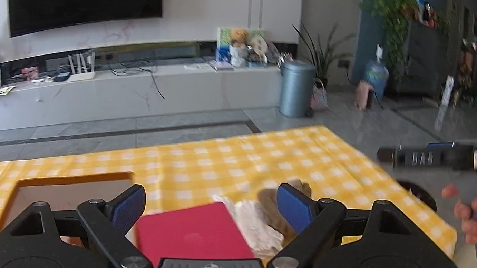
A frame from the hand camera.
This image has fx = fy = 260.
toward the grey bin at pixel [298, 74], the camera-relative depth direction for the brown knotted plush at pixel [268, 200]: farther
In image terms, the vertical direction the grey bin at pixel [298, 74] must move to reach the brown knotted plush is down.
